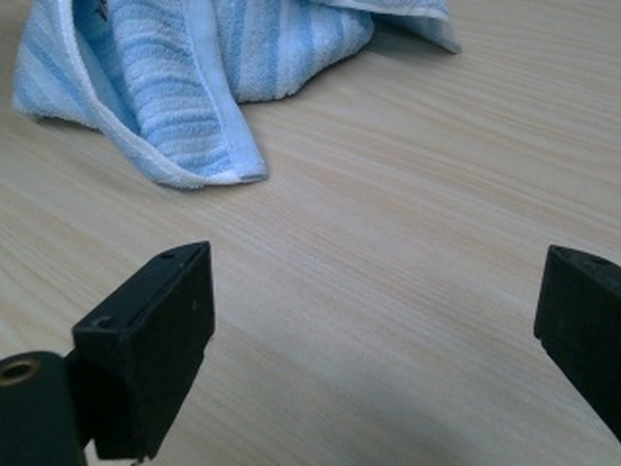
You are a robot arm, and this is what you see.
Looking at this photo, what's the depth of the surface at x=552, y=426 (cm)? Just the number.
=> 12.4
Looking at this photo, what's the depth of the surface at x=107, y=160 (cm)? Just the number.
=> 20.1
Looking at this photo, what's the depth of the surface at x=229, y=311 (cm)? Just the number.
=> 15.2
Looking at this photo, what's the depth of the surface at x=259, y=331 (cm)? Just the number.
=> 14.7
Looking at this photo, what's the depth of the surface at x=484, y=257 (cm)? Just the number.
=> 16.1
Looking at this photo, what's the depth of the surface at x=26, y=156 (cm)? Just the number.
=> 20.4
